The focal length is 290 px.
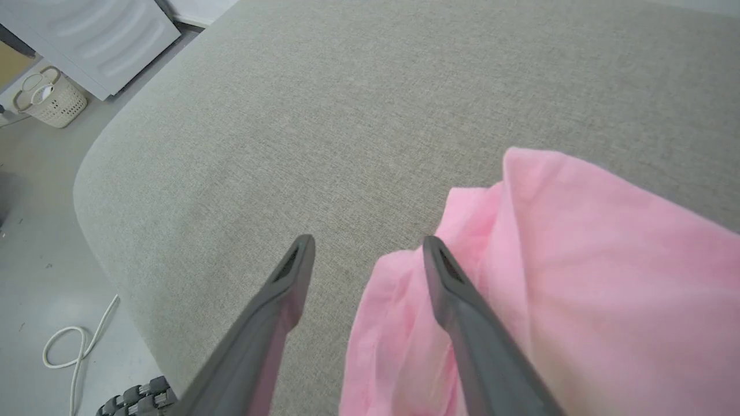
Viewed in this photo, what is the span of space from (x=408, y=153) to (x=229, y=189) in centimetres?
14.6

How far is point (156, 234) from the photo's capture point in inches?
9.76

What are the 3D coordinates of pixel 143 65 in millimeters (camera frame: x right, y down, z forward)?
(-1046, -667, 1303)

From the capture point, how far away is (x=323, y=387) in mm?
151

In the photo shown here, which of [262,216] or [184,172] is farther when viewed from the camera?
[184,172]

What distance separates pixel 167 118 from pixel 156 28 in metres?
1.40

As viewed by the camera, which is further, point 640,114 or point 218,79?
point 218,79

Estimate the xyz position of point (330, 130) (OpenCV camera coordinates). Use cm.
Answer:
(-2.8, -5.9, 22.1)

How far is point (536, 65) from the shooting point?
20.4cm

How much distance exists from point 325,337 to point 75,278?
1.00 meters

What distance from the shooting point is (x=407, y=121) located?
0.20 meters

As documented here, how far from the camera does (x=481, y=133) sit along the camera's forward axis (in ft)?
0.60

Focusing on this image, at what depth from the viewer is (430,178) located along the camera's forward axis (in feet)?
0.58

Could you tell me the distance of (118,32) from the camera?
1.17 m

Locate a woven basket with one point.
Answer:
(43, 98)

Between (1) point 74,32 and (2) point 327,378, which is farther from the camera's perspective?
(1) point 74,32

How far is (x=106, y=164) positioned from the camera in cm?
33.8

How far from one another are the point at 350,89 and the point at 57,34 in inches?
60.67
